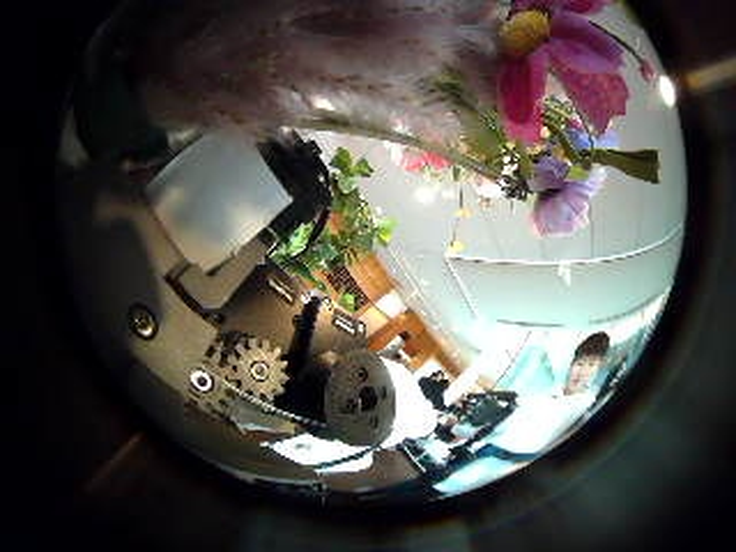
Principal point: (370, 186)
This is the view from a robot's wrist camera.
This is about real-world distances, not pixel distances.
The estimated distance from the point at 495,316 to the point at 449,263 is 4.6 ft.
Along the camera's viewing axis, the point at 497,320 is 7.0 ft out.
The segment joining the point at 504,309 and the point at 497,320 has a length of 1.7 ft.
